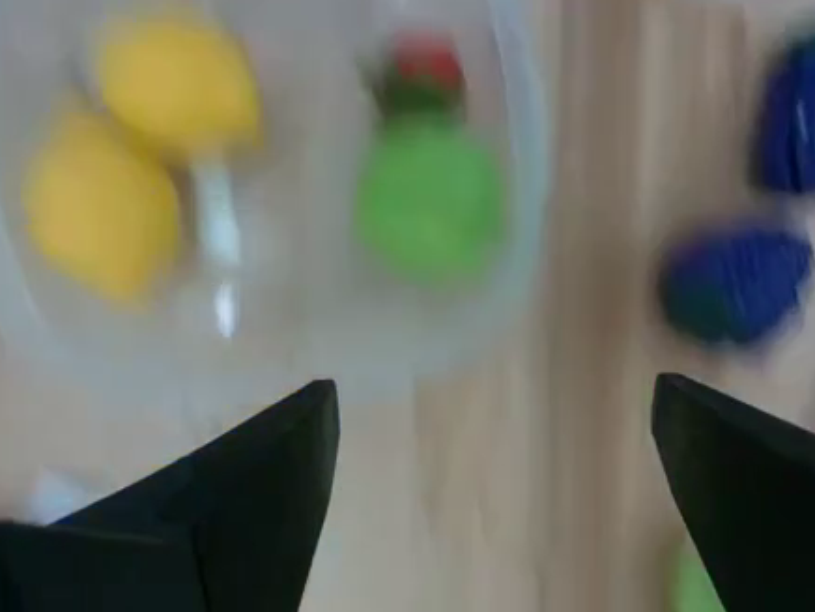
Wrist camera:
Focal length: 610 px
How far off is the yellow lemon near (101, 197) from the hand's fingertips? Measure in millimetres.

134 mm

